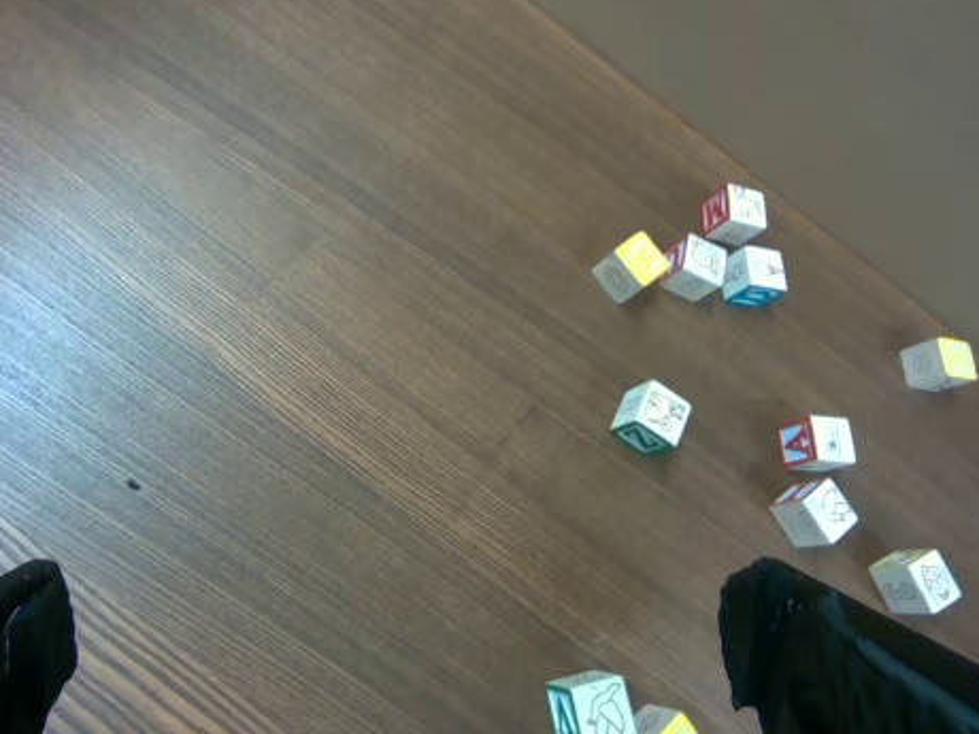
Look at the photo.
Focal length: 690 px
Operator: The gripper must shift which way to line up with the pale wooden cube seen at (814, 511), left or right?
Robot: Right
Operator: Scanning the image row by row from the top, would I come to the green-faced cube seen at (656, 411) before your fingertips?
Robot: Yes
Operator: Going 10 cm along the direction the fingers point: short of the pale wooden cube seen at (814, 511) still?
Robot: Yes
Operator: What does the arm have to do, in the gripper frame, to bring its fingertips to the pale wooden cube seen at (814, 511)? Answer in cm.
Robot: Right: 24.4 cm, down: 19.5 cm and forward: 25.8 cm
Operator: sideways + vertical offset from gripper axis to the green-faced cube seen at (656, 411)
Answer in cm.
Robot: Right: 14.5 cm and down: 13.7 cm
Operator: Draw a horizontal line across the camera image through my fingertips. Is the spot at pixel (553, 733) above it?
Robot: No
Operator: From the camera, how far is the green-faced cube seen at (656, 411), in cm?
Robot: 40.5 cm
